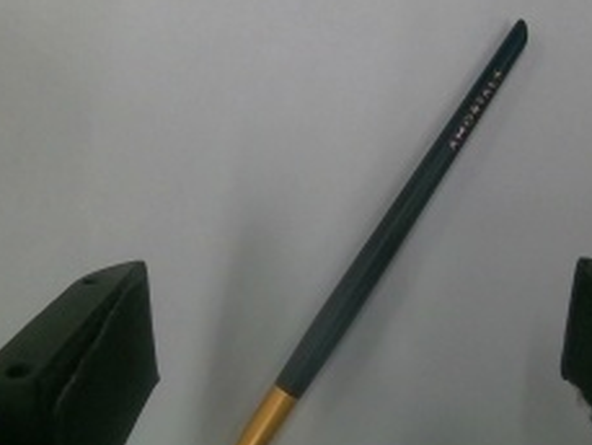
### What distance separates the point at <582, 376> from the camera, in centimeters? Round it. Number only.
9

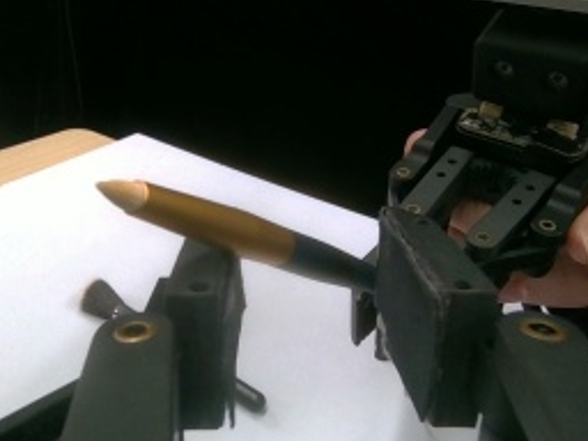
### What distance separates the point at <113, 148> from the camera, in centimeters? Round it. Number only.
57

